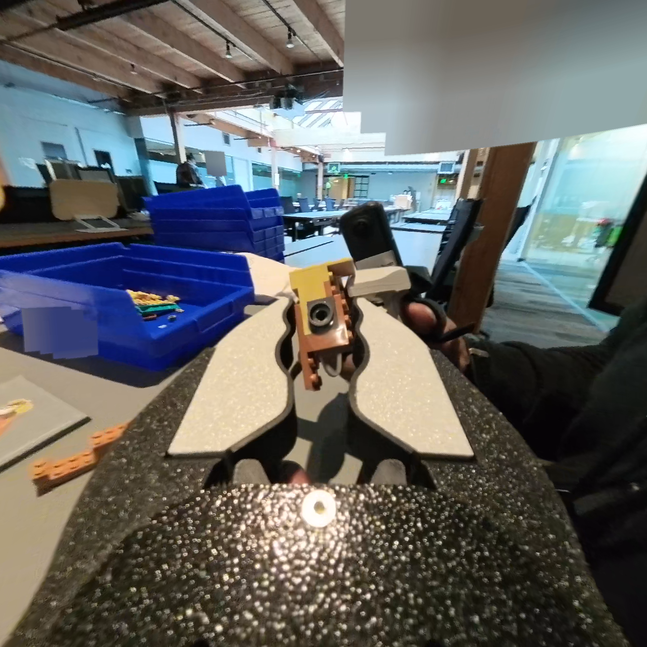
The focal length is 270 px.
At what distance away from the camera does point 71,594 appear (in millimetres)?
42

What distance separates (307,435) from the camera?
245mm

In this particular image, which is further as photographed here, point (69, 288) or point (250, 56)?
point (250, 56)

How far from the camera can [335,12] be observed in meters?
3.90

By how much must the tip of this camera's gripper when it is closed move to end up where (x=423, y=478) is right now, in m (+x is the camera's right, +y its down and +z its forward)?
(0.023, 0.046, -0.082)

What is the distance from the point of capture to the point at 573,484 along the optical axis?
0.17 metres

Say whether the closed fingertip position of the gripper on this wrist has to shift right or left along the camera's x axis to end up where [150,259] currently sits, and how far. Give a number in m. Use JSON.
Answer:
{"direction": "left", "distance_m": 0.321}

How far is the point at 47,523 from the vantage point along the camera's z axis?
171 mm

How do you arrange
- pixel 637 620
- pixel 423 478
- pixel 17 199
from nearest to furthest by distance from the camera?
pixel 423 478 < pixel 637 620 < pixel 17 199

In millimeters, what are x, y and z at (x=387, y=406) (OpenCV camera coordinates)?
(17, 22, 73)

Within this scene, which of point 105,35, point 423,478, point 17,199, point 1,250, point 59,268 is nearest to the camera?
point 423,478

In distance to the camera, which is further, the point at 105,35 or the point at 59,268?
the point at 105,35

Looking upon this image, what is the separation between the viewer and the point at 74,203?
1587mm

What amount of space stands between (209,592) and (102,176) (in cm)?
305.0

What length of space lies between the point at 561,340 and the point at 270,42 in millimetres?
6223

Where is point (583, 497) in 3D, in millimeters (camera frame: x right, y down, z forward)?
(157, 105, 164)

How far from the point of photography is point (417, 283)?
0.634 feet

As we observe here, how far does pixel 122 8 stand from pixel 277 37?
2.24m

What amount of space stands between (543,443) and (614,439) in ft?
0.37

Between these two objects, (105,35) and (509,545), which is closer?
(509,545)

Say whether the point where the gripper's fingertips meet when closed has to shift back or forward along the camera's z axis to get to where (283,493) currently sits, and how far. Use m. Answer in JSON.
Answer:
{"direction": "back", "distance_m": 0.092}

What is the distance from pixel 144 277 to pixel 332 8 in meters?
5.51

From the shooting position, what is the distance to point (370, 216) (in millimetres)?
256

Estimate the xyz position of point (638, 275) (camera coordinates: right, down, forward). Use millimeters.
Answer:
(647, -99, 558)

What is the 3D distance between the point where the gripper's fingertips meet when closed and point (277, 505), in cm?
10.4

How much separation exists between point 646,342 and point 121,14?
5.80 metres

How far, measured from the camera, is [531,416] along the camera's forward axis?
0.26m
